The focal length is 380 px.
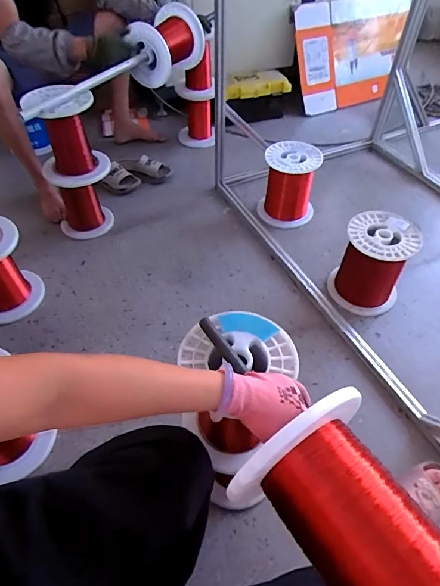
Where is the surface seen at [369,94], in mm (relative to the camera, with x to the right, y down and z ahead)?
(795, -1059, 2029)

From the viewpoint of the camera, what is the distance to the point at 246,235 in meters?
1.35

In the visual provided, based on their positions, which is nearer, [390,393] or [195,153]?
[390,393]

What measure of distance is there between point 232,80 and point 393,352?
1.53 m

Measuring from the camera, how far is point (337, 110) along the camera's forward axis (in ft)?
6.64

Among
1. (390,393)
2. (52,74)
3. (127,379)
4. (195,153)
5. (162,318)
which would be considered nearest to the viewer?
(127,379)

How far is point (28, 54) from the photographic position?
1318 millimetres

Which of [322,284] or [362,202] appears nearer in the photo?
[322,284]

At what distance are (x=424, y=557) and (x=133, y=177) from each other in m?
1.51

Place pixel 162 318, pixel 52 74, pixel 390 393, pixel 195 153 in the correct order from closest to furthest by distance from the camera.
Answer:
pixel 390 393, pixel 162 318, pixel 52 74, pixel 195 153

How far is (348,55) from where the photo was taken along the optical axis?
1957 millimetres

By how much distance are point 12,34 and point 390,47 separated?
180.1 centimetres

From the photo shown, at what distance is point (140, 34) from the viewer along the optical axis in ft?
4.22

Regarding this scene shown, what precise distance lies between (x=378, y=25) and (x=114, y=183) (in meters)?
1.60

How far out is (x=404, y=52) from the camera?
57.99 inches

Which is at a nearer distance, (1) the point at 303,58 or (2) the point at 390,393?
(2) the point at 390,393

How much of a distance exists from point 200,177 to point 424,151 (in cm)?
106.2

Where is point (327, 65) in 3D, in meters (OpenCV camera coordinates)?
(0.532, -1.131, 1.894)

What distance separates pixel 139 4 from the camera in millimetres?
1480

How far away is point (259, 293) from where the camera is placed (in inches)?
47.38

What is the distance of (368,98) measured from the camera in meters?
2.05

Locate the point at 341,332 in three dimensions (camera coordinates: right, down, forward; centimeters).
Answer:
(35.0, 11.4, 109.3)

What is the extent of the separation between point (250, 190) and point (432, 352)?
889 mm
